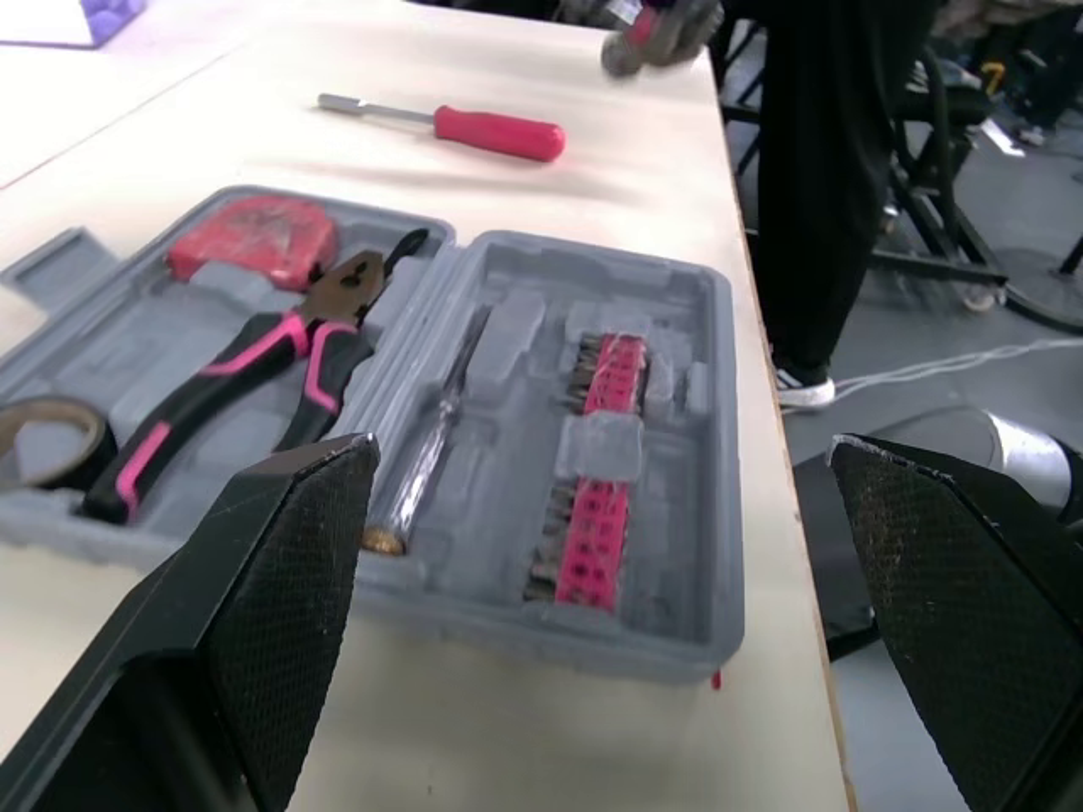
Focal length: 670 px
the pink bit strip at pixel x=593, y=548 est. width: 0.7 inches.
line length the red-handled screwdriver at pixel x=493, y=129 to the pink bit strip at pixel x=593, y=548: 12.5 inches.
